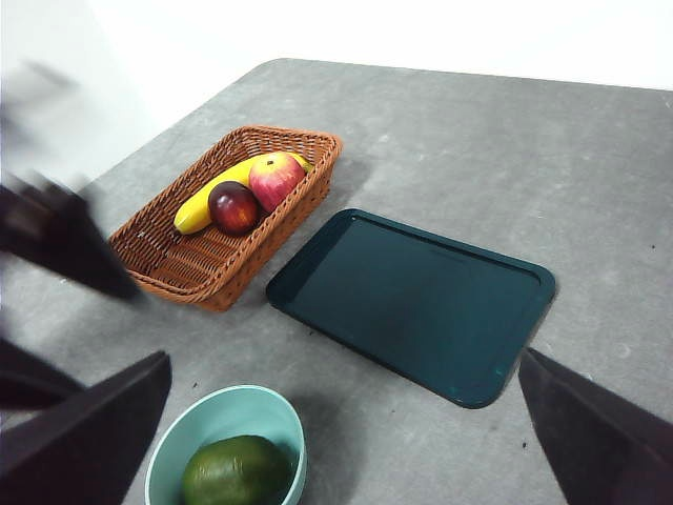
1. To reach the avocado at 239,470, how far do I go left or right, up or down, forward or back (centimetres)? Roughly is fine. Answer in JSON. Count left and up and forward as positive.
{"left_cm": 8, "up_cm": -20, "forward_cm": 16}
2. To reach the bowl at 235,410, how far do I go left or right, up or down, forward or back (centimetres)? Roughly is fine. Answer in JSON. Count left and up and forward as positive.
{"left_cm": 9, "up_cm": -19, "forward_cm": 21}
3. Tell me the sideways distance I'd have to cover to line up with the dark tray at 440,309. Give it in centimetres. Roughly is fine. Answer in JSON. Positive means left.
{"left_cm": -9}
